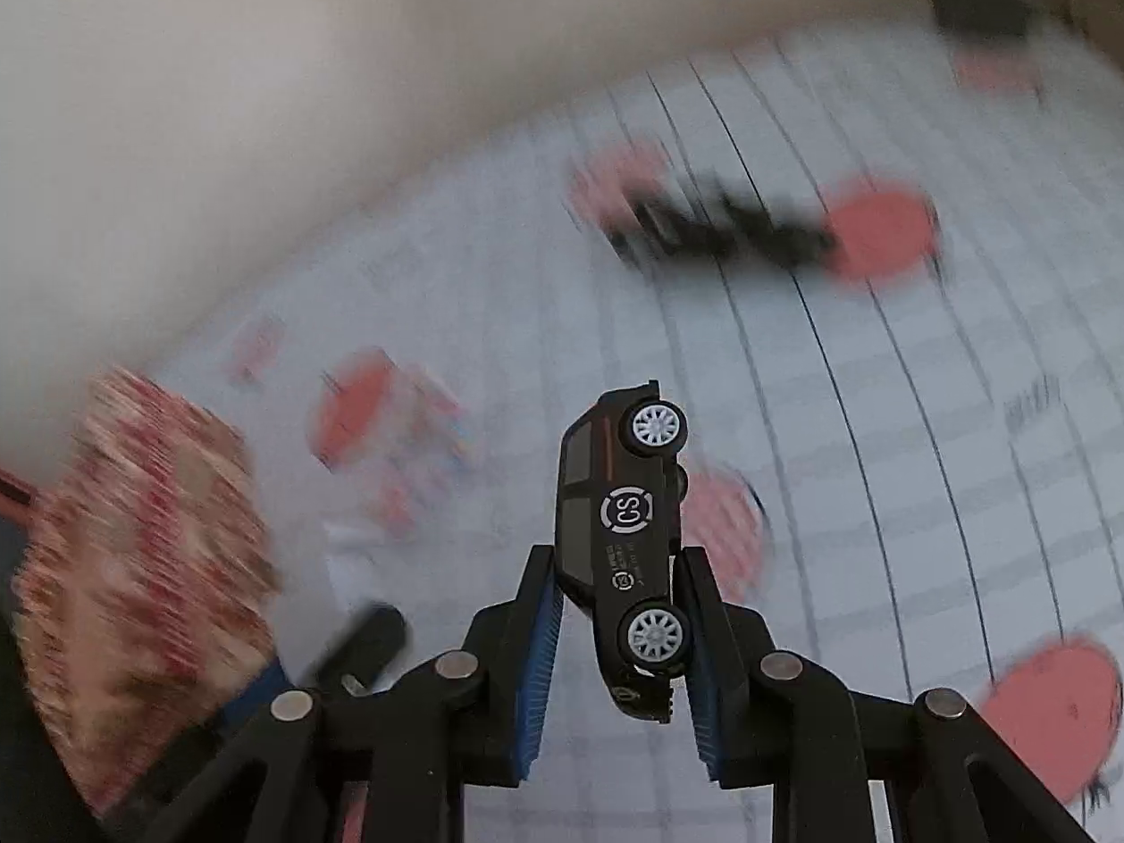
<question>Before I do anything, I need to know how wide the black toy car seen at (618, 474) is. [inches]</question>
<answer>1.0 in.</answer>
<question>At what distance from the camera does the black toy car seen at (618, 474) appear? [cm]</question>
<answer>11.1 cm.</answer>
